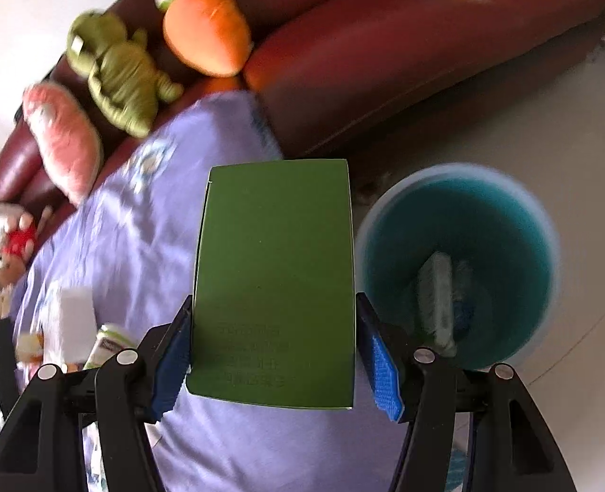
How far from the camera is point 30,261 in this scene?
0.793 metres

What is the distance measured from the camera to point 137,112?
0.697 m

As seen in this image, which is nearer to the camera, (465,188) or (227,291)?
(227,291)

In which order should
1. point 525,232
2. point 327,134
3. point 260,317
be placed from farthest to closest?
point 327,134
point 525,232
point 260,317

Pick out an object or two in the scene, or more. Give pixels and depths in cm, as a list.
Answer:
- carrot plush (205,35): 64.9 cm
- pink cushion (62,134): 72.2 cm
- flat green box (276,282): 10.5 cm
- purple cloth (167,215): 37.7 cm
- dark red sofa (375,40): 48.7 cm
- teal bin (461,225): 36.2 cm

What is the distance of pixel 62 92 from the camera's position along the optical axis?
702 mm

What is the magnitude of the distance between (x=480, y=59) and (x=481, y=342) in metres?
0.578

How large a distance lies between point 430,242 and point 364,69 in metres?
0.352

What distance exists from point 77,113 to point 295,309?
1.169m

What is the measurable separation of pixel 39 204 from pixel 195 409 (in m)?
1.396

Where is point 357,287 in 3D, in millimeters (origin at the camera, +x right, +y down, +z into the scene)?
(54, 41, 284)

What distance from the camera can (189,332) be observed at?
0.319 feet

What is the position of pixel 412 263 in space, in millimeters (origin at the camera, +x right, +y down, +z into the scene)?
(174, 28, 439)

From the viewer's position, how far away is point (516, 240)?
11.49 inches

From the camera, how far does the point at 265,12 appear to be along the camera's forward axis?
0.718 meters

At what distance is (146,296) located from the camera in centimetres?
32.2

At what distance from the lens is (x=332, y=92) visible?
504 mm

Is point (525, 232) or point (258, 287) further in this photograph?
point (525, 232)
